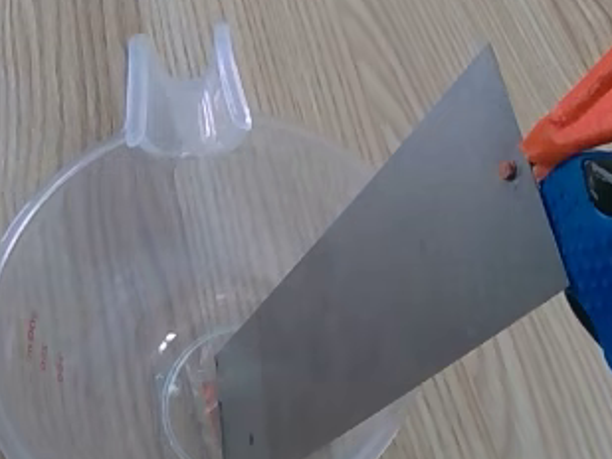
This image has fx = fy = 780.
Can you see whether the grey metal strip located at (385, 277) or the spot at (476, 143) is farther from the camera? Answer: the grey metal strip located at (385, 277)
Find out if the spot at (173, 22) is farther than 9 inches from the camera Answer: yes
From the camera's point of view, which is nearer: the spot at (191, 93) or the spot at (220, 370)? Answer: the spot at (191, 93)
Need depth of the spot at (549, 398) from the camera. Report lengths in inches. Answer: 9.4 inches
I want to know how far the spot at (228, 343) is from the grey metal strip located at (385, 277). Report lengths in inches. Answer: 3.6 inches
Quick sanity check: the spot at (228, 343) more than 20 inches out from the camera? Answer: no
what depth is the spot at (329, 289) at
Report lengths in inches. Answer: 7.0 inches
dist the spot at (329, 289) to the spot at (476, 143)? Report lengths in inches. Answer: 2.5 inches
